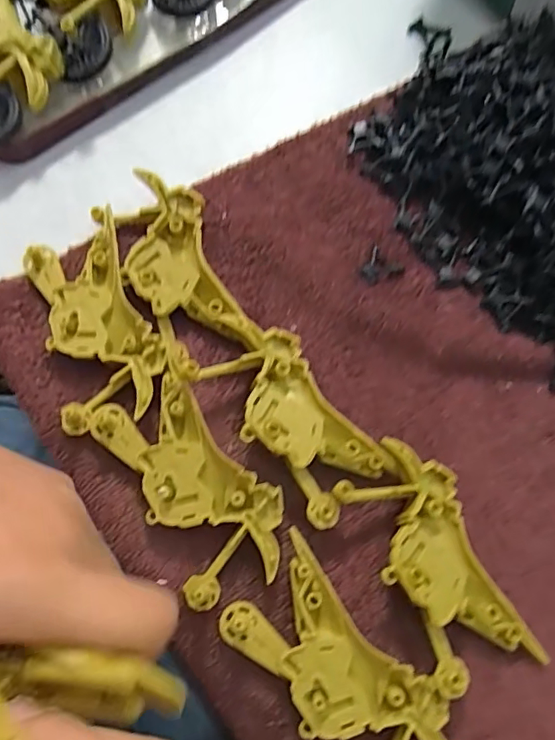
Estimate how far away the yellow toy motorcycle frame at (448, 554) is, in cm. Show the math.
Endpoints: (385, 437), (508, 650)
Real size ≈ 10.3 cm
Apparent size = √((508 - 385)² + (650 - 437)²) = 246 px
Focal length ≈ 520 px
Distance from the camera = focal length · real size / apparent size = 520 · 10.3 / 246 = 21.8 cm
